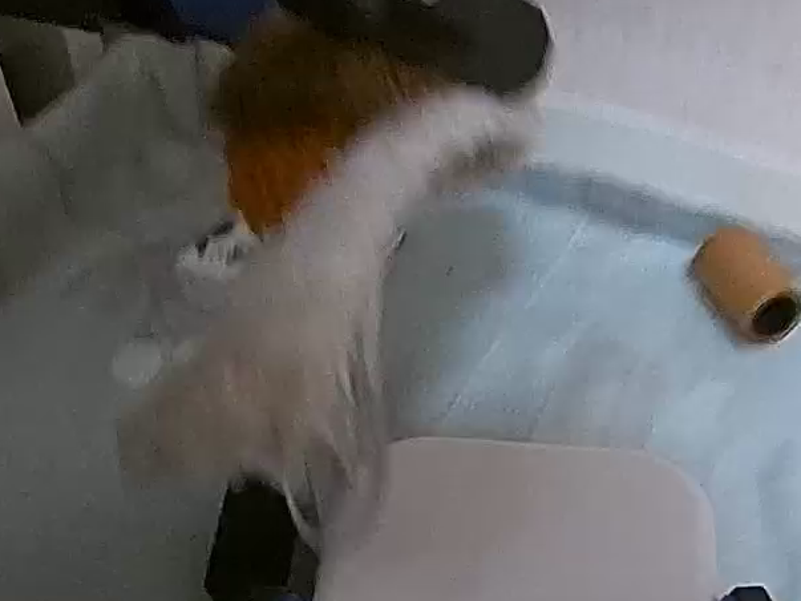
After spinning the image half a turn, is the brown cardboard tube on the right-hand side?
no
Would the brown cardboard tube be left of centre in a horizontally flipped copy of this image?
yes
